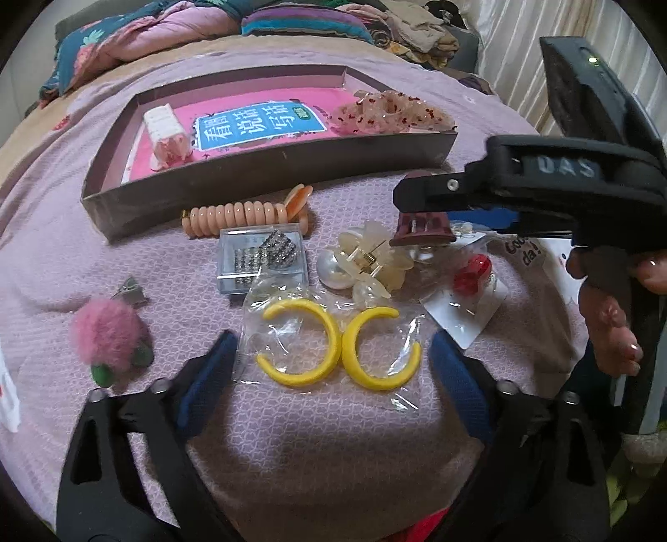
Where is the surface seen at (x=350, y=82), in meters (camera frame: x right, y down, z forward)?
(0.026, -0.271, 0.309)

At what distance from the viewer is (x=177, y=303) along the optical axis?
0.12 meters

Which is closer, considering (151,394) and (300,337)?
(151,394)

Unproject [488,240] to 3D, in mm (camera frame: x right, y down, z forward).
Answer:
(123, -20, 175)

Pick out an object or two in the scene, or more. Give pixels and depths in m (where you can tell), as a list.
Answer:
- white-pink clip [165, 136]: 0.134 m
- clear case [263, 259]
- shallow box [267, 184]: 0.156 m

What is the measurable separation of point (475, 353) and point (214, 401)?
131 mm

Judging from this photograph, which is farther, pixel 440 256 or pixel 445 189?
pixel 440 256

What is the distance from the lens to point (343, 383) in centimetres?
10.6

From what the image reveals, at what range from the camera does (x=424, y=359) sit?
0.12m

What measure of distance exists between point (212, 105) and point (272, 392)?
31.4cm

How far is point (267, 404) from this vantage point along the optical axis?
0.10 m

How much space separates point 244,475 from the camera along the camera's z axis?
7.5cm

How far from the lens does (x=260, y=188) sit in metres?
0.16

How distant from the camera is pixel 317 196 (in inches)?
6.62

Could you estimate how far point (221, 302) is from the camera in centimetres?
12.0

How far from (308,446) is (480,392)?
7.1 cm

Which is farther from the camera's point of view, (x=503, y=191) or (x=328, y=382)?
(x=328, y=382)

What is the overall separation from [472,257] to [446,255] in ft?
0.06
